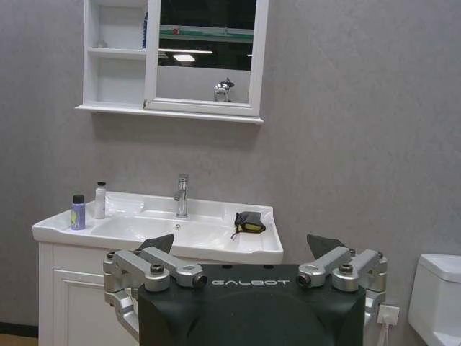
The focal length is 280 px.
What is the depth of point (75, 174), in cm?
135.1
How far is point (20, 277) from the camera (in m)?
1.451
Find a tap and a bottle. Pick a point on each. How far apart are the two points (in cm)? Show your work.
Tap: pixel (183, 180), depth ~ 121.9 cm
Bottle: pixel (99, 198), depth ~ 111.8 cm
Gap across the image ~ 32.6 cm
Depth gap = 121.9 - 111.8 = 10.1 cm
Distance = sqrt(gap across the image**2 + depth gap**2) = sqrt(32.6**2 + 10.1**2) = 34.1 cm
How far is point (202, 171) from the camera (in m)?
1.303
